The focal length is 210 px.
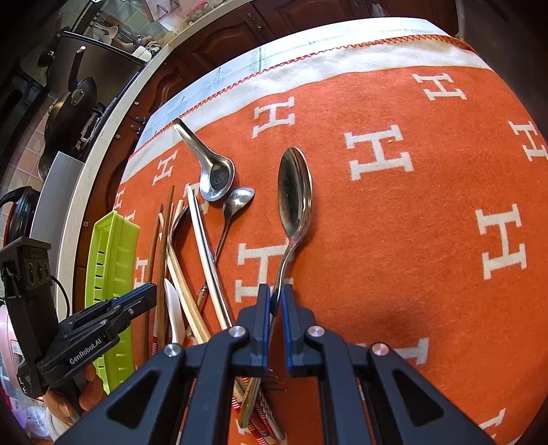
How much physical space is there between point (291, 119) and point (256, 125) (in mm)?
40

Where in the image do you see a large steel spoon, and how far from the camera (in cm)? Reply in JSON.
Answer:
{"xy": [295, 192], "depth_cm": 13.3}

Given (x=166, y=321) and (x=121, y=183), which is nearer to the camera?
(x=166, y=321)

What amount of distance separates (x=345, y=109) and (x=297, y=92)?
0.201ft

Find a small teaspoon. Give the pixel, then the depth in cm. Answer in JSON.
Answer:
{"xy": [236, 205], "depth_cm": 16.6}

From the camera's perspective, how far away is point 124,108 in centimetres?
37.0

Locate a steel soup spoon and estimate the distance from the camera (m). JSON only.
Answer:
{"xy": [214, 171], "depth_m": 0.192}

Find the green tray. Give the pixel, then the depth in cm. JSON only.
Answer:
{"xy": [110, 274], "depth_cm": 19.7}

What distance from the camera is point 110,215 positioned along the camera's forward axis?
22.3cm

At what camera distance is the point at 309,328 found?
80mm

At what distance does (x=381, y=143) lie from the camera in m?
0.128

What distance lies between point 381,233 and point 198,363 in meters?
0.117

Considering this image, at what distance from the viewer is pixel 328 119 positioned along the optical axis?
153mm

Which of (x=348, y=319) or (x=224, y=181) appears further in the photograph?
(x=224, y=181)

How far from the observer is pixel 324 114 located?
0.156 m

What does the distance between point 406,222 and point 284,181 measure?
84mm

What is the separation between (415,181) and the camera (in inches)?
4.37

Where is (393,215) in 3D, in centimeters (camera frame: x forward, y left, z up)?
(11.4, -7.4, 1.3)

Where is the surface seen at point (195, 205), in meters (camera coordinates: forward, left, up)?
(0.188, 0.075, 0.029)

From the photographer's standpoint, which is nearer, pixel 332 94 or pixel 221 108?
pixel 332 94

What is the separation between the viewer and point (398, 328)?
0.317ft
